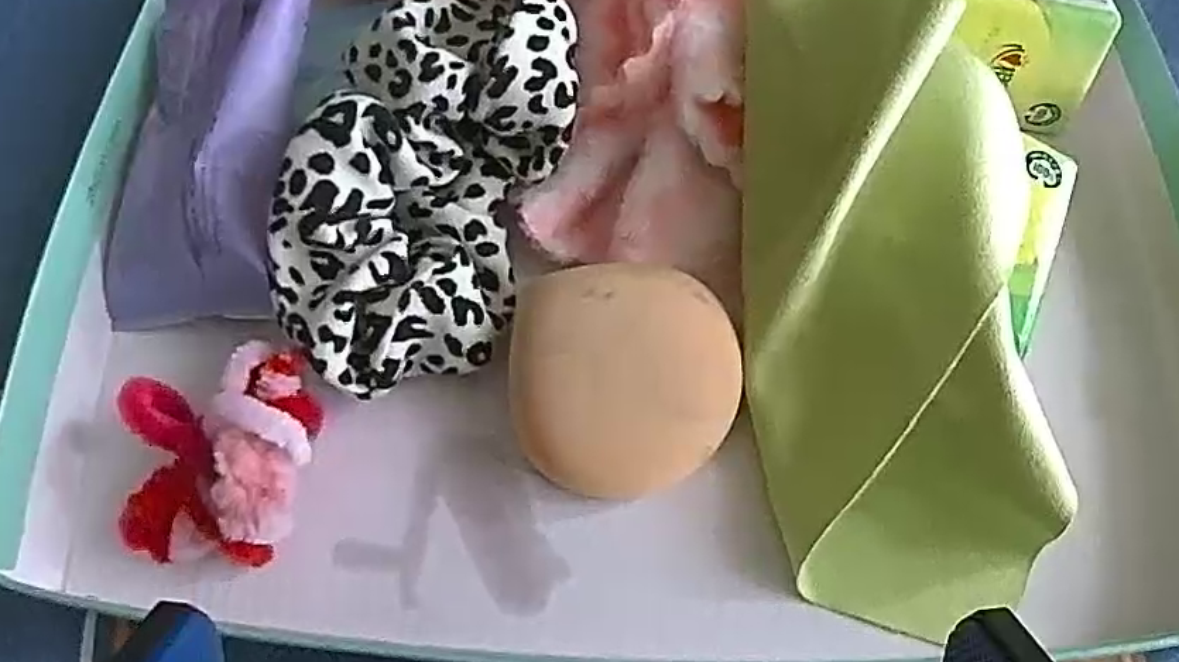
(1) If the leopard-print scrunchie had been mistakenly moved to exactly where the round tan sponge puff is, which way would it need to go back in the image, left or right?
Solution: left
(2) Going from the top of the image toward the bottom, which do you get to later: the round tan sponge puff or the green tissue pack?
Solution: the round tan sponge puff
(3) If the round tan sponge puff were nudged slightly leftward in the image, would it get farther sideways from the green tissue pack?
Solution: yes
(4) If a zoomed-in crop is centered on the leopard-print scrunchie and I want it on the green tissue pack instead, which way do I slide the crop, right or left?
Solution: right
